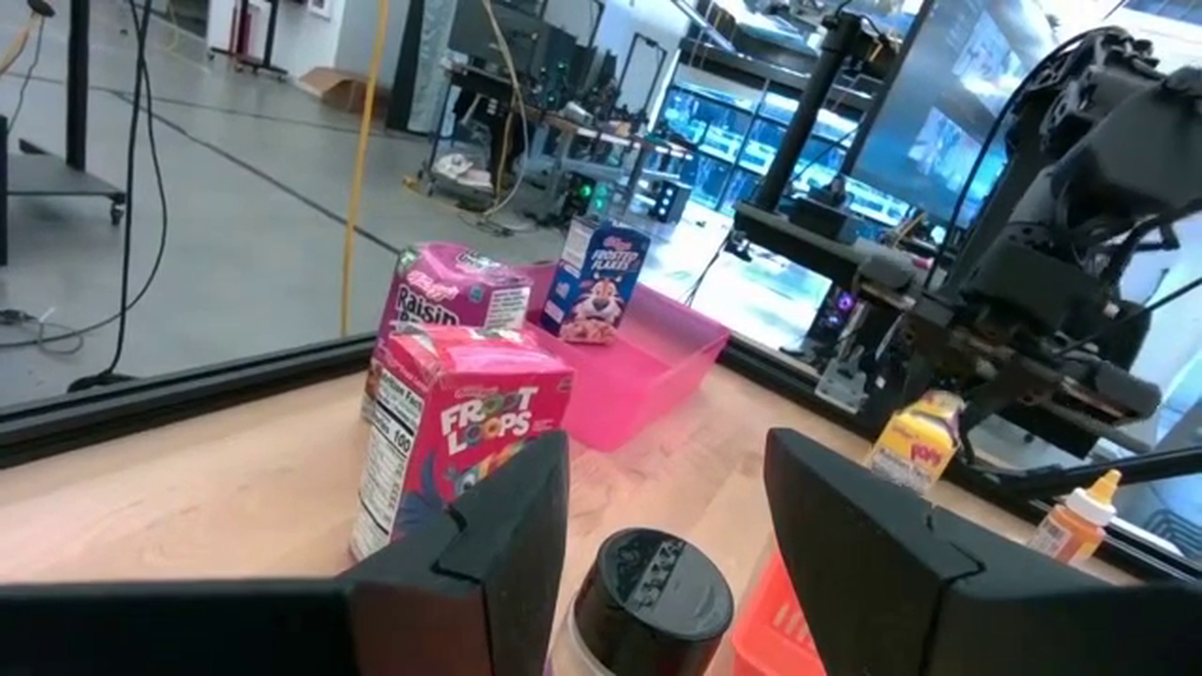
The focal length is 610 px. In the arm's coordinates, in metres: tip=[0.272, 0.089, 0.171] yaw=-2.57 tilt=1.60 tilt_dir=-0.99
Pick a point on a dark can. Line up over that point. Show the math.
Dark can: at (650, 598)
Spot straight below the gripper: below the image
Error right in the image ≈ 0.022 m
Error up in the image ≈ 0.031 m
Image right, in the arm's axes = (cos(yaw), sin(yaw)) = (cos(-2.57), sin(-2.57)) = (-0.841, -0.541)
Image up, in the arm's axes = (-sin(yaw), cos(yaw)) = (0.541, -0.841)
Move = error right × image right + error up × image up = 0.022 × (-0.841, -0.541) + 0.031 × (0.541, -0.841) = (-0.002, -0.038) m
Goal = tip + move = (0.272, 0.089) + (-0.002, -0.038) = (0.270, 0.051) m
Distance to move = √((-0.002)² + (-0.038)²) = 0.038 m
Lined up before the move (within 0.02 m)? 0.038 ≥ 0.02, so no
